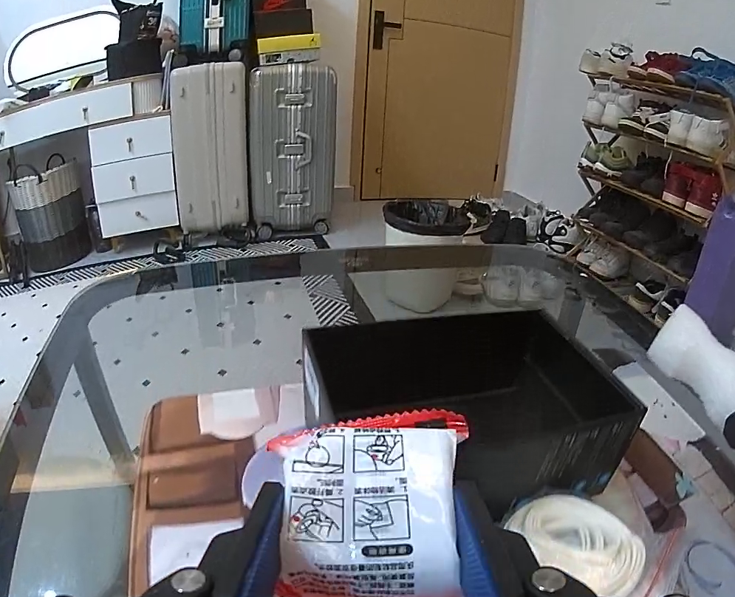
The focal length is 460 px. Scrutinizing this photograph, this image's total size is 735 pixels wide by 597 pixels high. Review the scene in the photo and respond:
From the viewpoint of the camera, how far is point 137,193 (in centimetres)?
165.6

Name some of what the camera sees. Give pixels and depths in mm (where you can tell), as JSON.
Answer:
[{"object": "red-edged packet", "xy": [371, 521], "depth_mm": 101}, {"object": "glass table", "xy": [78, 476]}]

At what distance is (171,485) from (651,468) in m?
0.336

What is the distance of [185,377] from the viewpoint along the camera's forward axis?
34.6cm

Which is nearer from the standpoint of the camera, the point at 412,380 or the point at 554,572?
the point at 554,572

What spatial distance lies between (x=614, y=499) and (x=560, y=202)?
2242 millimetres

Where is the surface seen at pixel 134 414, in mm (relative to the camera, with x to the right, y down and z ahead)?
(-177, 81, 302)

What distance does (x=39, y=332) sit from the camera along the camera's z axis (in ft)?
4.000

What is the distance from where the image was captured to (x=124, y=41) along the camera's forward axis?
1398 millimetres

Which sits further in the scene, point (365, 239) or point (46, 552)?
point (365, 239)

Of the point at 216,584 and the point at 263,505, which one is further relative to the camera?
the point at 263,505

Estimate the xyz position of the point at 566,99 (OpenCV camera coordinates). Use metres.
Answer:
(1.003, -1.066, 2.028)

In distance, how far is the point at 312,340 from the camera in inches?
10.66

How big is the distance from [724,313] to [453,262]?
121.5 centimetres

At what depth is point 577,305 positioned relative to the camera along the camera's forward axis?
51.4 centimetres

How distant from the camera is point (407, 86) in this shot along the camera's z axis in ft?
7.345

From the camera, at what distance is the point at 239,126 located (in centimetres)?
165.8

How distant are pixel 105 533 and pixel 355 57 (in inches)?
91.85
